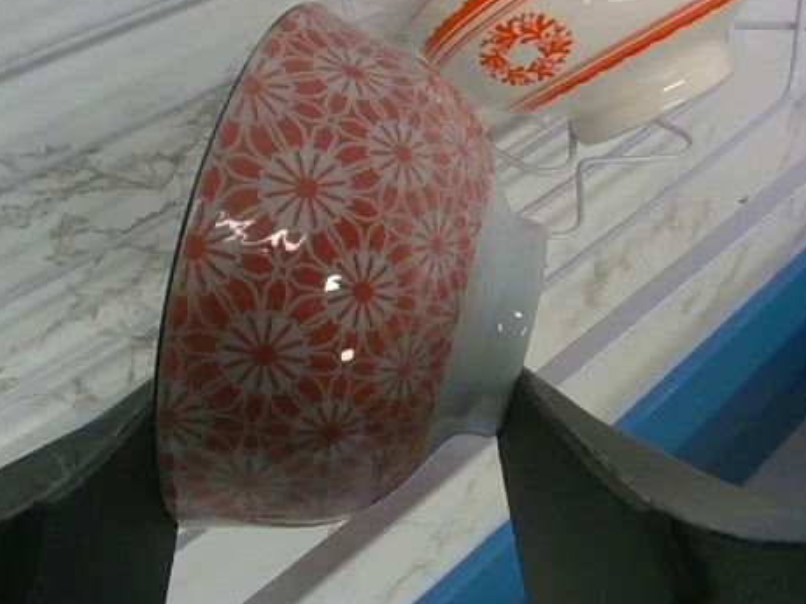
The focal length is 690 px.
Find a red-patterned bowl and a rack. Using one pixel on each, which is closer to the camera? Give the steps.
Red-patterned bowl: at (358, 277), depth ≈ 10.4 cm
Rack: at (528, 149), depth ≈ 32.8 cm
Compare the depths: 10.4 < 32.8
Answer: red-patterned bowl
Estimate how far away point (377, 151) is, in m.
0.11
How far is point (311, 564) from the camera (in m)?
0.18
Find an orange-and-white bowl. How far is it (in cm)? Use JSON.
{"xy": [591, 18], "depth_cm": 17.1}
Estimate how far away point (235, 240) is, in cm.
10.0
